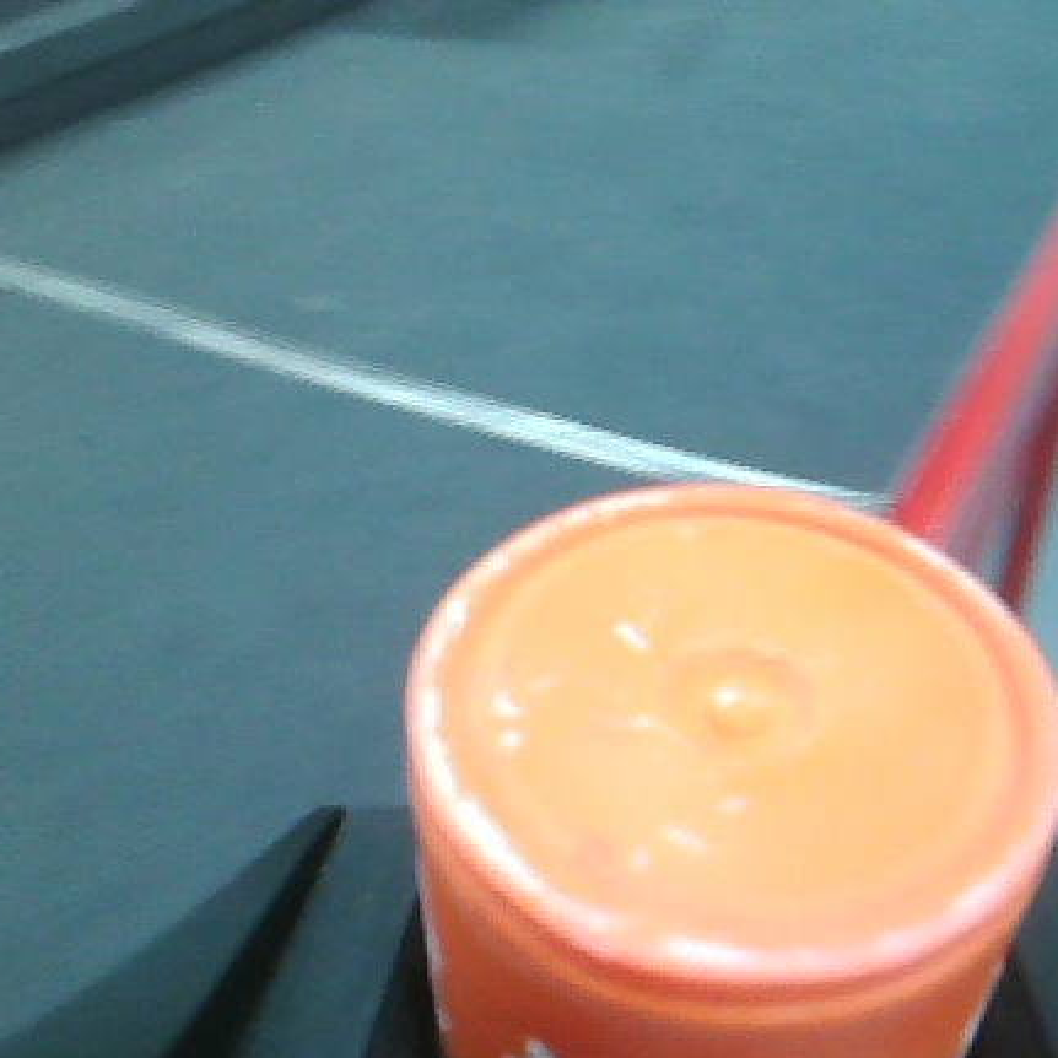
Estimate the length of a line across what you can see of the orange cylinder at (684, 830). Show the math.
True size ≈ 4.5 cm
Edge pixels: (416, 830), (1056, 830)
Size in the image = 1056 − 416 = 640 px
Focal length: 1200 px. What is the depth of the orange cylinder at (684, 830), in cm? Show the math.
Distance from the camera = focal length × true size ÷ size in the image = 1200 × 4.5 ÷ 640 = 8.4 cm
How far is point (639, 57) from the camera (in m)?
1.266
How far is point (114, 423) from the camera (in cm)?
76.6
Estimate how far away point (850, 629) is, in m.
0.101
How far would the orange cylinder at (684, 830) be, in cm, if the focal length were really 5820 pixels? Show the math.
Distance from the camera = focal length × true size ÷ size in the image = 5820 × 4.5 ÷ 640 = 40.9 cm
